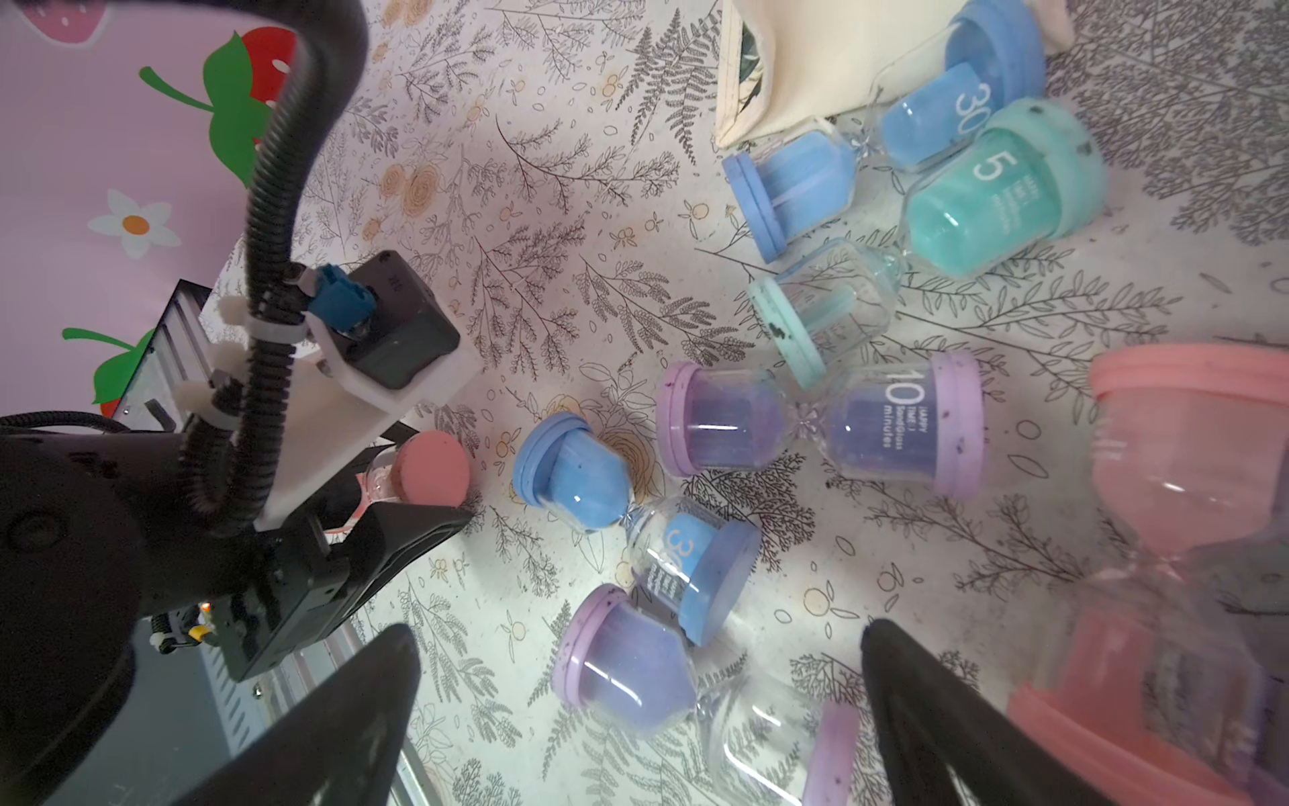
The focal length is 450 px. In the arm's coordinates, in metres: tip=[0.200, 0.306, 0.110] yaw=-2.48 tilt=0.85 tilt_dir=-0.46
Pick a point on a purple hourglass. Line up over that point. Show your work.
Purple hourglass: at (628, 663)
Going straight down, the gripper lands at: (732, 605)
Error right in the picture: about -0.038 m
Error up in the picture: about -0.021 m
Picture right, in the arm's axes = (cos(yaw), sin(yaw)) = (cos(-2.48), sin(-2.48)) = (-0.789, -0.614)
Picture up, in the arm's axes = (-sin(yaw), cos(yaw)) = (0.614, -0.789)
Move = error right * picture right + error up * picture up = -0.038 * (-0.789, -0.614) + (-0.021) * (0.614, -0.789) = (0.017, 0.040) m
New position = tip + move = (0.200, 0.306) + (0.017, 0.040) = (0.217, 0.346) m
Length of the move = sqrt(0.017^2 + 0.040^2) = 0.043 m
Lined up to begin with (within 0.02 m)? 0.043 >= 0.02, so no
